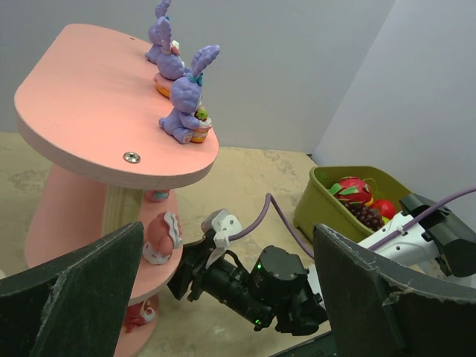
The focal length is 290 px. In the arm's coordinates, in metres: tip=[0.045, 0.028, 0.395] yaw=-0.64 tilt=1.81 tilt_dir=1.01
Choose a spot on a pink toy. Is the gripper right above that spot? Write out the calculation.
Pink toy: at (164, 230)
Going straight down, the gripper lands at: (206, 275)
Error right in the image: about -0.033 m
Error up in the image: about 0.134 m
Image right, in the arm's axes = (cos(yaw), sin(yaw)) = (cos(-0.64), sin(-0.64)) = (0.802, -0.597)
Image up, in the arm's axes = (-sin(yaw), cos(yaw)) = (0.597, 0.802)
Move = error right * image right + error up * image up = -0.033 * (0.802, -0.597) + 0.134 * (0.597, 0.802) = (0.054, 0.127) m
Goal = tip + move = (0.045, 0.028) + (0.054, 0.127) = (0.099, 0.155) m
Distance to move = sqrt(0.054^2 + 0.127^2) = 0.138 m
Lined up (within 0.02 m)? 0.138 >= 0.02, so no
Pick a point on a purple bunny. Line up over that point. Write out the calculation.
Purple bunny: at (181, 123)
Going straight down, the gripper lands at: (206, 275)
Error right in the image: about -0.045 m
Error up in the image: about 0.149 m
Image right, in the arm's axes = (cos(yaw), sin(yaw)) = (cos(-0.64), sin(-0.64)) = (0.802, -0.597)
Image up, in the arm's axes = (-sin(yaw), cos(yaw)) = (0.597, 0.802)
Move = error right * image right + error up * image up = -0.045 * (0.802, -0.597) + 0.149 * (0.597, 0.802) = (0.053, 0.146) m
Goal = tip + move = (0.045, 0.028) + (0.053, 0.146) = (0.098, 0.174) m
Distance to move = sqrt(0.053^2 + 0.146^2) = 0.155 m
Lined up before moving (within 0.02 m)? 0.155 >= 0.02, so no
